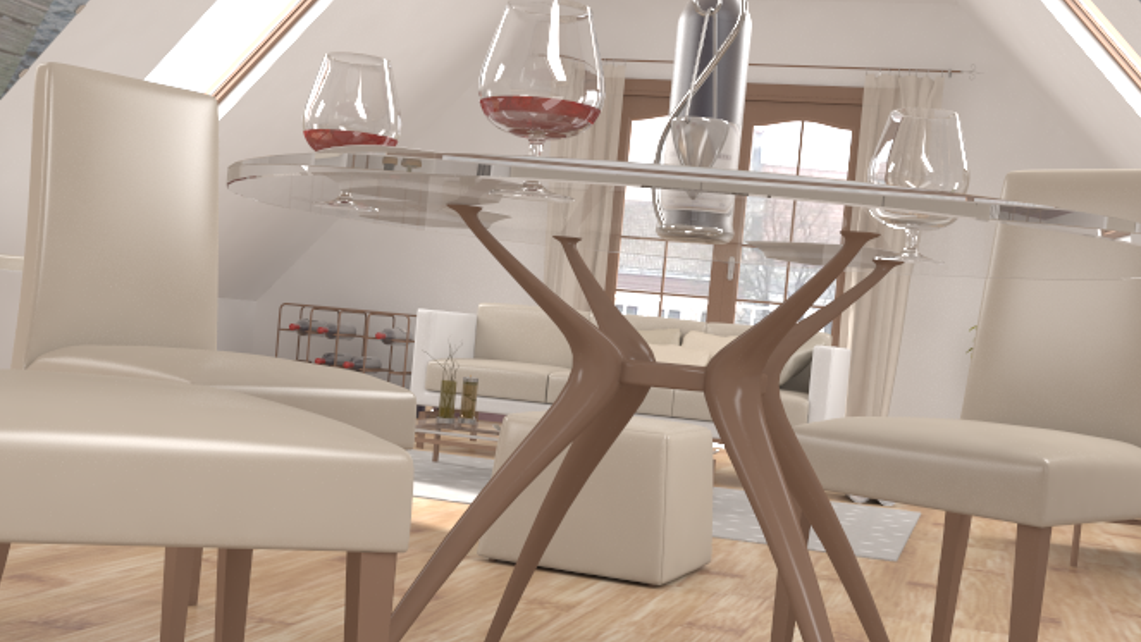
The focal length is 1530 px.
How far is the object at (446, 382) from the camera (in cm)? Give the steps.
Edge pixels: (448, 342), (453, 418)
Actual size ≈ 30.5 cm
Size in pixels = √((453 - 448)² + (418 - 342)²) = 76 px
Depth = focal length · actual size / size in pixels = 1530 · 30.5 / 76 = 614.0 cm
